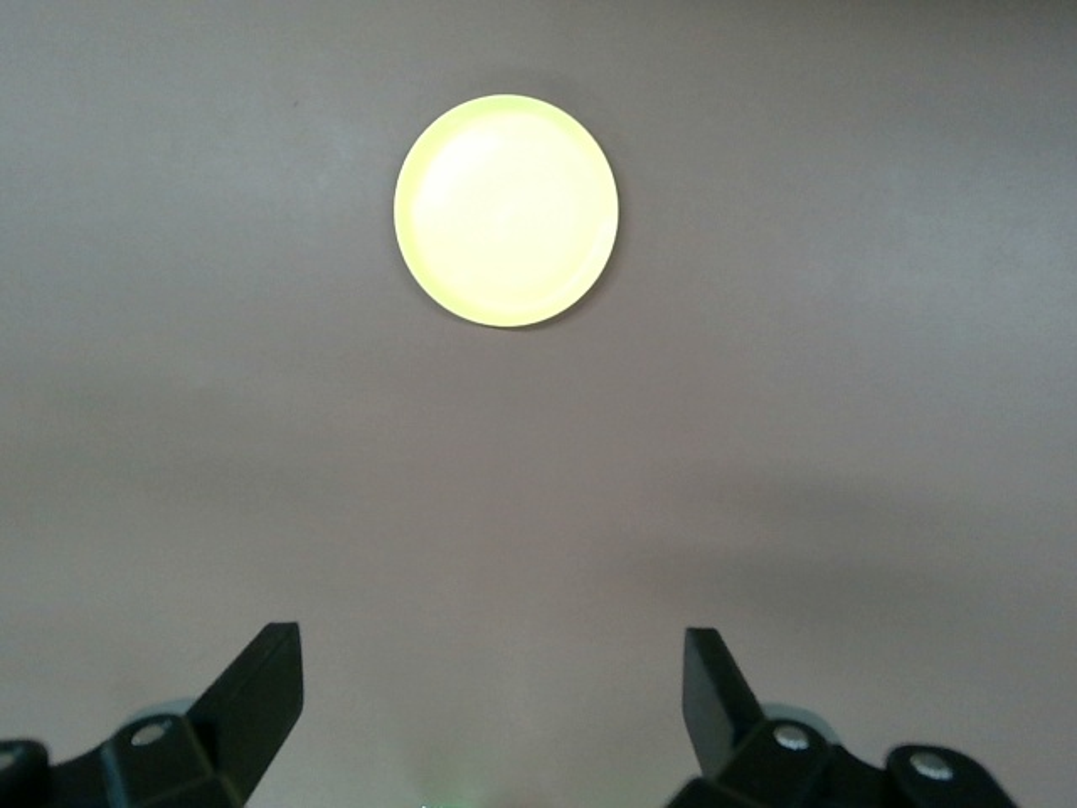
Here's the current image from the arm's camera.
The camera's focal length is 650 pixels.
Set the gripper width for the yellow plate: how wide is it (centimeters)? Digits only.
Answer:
18.6
